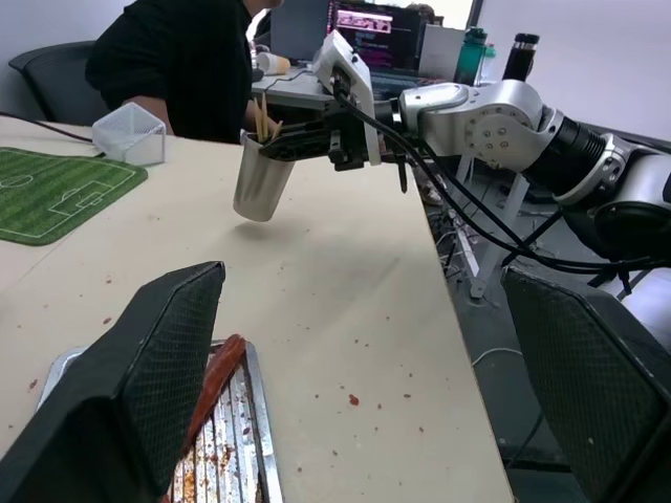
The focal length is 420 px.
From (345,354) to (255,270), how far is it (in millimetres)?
141

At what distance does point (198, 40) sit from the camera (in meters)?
0.892

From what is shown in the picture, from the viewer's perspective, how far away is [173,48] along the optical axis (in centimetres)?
88.3

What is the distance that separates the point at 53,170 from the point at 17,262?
0.232 metres

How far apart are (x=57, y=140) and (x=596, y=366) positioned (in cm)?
82.5

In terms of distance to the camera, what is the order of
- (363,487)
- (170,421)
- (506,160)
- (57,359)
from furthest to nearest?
(506,160) → (57,359) → (363,487) → (170,421)

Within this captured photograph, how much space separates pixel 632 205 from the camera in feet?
1.079

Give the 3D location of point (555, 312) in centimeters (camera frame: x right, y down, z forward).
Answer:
(4.3, 1.2, 8.0)

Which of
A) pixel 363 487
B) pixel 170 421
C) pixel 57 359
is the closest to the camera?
pixel 170 421

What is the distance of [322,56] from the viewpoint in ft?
1.127

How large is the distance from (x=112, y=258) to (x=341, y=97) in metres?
0.283

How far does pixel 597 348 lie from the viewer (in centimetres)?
6.8

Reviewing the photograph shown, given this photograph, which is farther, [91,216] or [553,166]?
[91,216]

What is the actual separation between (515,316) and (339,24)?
66.03 inches

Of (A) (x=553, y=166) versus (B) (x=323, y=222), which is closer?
(A) (x=553, y=166)

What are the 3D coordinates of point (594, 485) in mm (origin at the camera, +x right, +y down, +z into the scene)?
(44, 39, 68)

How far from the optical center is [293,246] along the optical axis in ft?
1.589

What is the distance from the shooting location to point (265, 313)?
0.382 metres

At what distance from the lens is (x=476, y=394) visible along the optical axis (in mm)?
336

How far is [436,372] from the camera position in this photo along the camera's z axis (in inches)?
13.75

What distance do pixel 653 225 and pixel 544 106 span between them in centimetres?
13.1

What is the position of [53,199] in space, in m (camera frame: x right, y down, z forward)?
(-0.342, -0.066, 0.505)

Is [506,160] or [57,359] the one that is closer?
[57,359]
